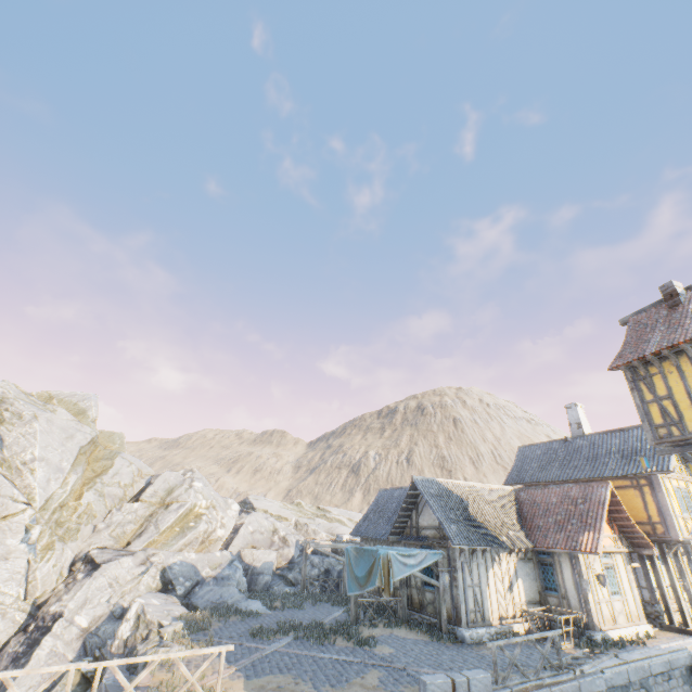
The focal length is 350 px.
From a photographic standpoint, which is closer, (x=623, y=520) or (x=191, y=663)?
(x=191, y=663)

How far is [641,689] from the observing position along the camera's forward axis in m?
12.0

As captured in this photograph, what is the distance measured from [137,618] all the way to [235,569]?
6957mm

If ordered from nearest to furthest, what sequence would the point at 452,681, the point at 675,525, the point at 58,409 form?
the point at 452,681 < the point at 675,525 < the point at 58,409

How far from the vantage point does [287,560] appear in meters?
25.1

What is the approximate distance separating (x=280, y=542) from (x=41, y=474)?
16.1 metres

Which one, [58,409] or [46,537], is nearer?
[46,537]

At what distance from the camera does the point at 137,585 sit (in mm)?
18139

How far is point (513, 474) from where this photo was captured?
83.3 ft

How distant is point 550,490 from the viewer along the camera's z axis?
19346 millimetres

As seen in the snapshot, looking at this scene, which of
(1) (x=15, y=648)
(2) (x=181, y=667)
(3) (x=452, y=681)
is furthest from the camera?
(1) (x=15, y=648)

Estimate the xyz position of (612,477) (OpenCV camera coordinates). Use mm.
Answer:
(15167, 7534, 19753)

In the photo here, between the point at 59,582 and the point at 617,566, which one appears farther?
the point at 59,582

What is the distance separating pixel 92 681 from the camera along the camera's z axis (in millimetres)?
13201

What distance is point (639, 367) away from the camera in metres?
13.0

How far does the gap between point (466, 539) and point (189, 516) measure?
724 inches

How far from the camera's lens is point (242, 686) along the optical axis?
31.5ft

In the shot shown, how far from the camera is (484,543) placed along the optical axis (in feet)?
52.0

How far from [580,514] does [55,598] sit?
26027 millimetres

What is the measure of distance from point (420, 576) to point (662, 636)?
1180cm

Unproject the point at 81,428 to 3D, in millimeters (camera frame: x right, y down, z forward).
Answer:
(-18865, 5964, 24791)

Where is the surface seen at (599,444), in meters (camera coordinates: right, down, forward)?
(16.17, 6.30, 22.14)

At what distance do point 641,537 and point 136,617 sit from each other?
23382 millimetres
